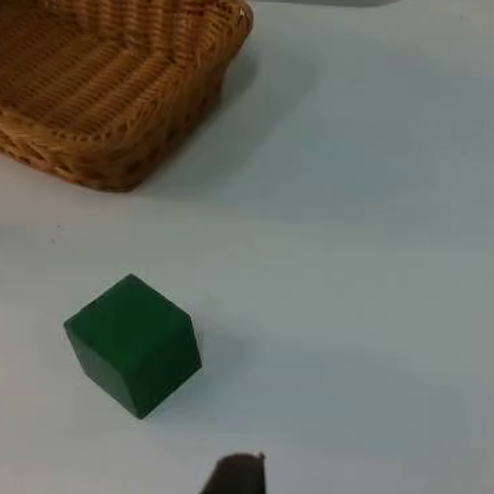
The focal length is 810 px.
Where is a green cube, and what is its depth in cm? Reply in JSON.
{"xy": [132, 343], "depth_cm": 43.0}
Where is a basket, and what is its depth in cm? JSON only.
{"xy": [51, 61], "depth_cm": 66.0}
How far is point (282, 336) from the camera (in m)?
0.488
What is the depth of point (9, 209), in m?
0.568
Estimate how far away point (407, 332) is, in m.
0.486
